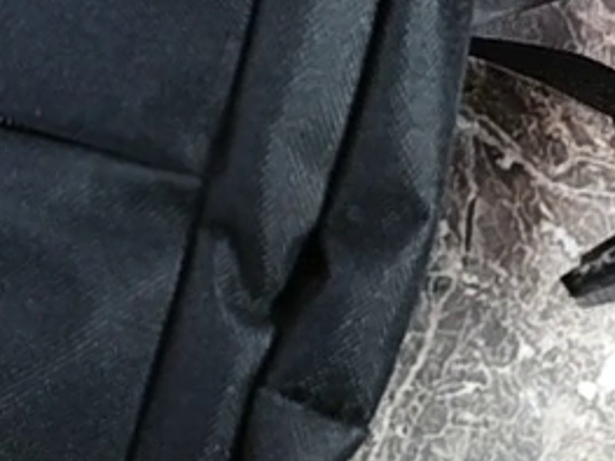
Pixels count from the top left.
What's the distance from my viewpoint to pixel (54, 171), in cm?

15.8 cm

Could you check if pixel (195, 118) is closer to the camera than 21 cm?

yep

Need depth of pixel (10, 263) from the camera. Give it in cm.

15.9 cm

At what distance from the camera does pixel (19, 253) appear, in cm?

15.9 cm

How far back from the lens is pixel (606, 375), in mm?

244 mm

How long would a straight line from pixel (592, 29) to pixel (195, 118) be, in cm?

16.8 cm

